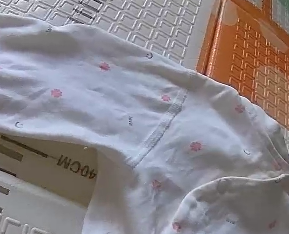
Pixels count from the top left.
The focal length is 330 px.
**Question:** Straight-line distance, the point at column 24, row 57 to the point at column 60, row 101?
1) 23 mm
2) 47 mm
3) 33 mm
**Answer:** 2

**Question:** Please report the distance between the lens and the white baby garment seen at column 154, row 125.
1) 139 mm
2) 385 mm
3) 84 mm
4) 232 mm
**Answer:** 4

**Question:** From this vantage point, how far off is the point at column 23, row 41?
1) 222 mm
2) 127 mm
**Answer:** 1

**Question:** Tell which is farther away: the point at column 258, row 57 or the point at column 61, row 29.
1) the point at column 61, row 29
2) the point at column 258, row 57
**Answer:** 2

**Question:** what is distance between the point at column 258, row 57 and the white baby garment seen at column 154, row 125
1) 187 mm
2) 76 mm
3) 292 mm
4) 120 mm
**Answer:** 1

**Question:** Along the viewing direction, how far away is the point at column 24, row 57?
1) 126 mm
2) 218 mm
**Answer:** 2

